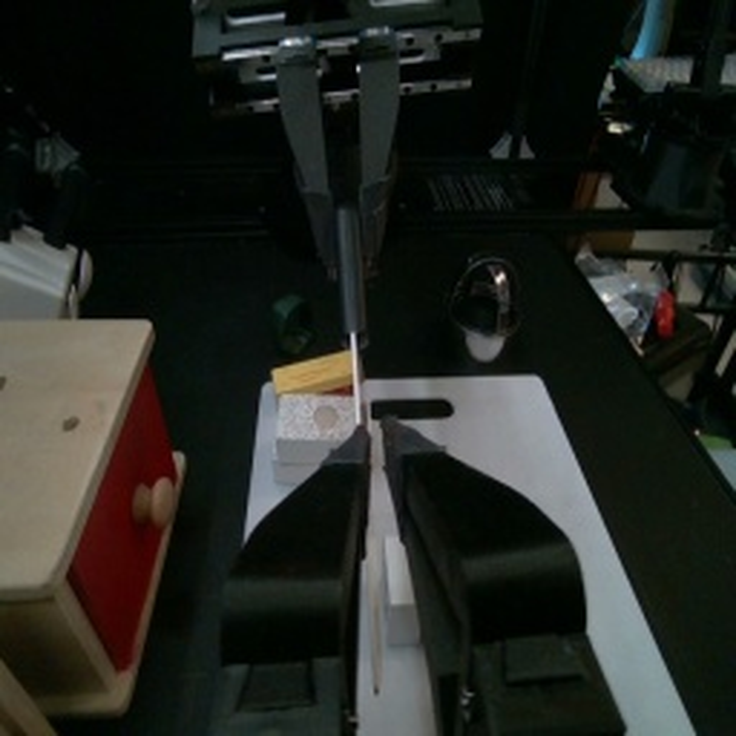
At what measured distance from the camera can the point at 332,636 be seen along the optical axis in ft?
0.227

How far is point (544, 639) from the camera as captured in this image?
71mm

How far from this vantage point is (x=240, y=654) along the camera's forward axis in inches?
2.71

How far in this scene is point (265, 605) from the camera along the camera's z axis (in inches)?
2.75

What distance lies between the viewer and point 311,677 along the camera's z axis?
6.9cm

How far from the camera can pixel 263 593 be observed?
0.232 ft

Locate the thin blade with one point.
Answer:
[355, 349]

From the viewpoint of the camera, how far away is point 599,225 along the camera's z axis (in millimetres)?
528
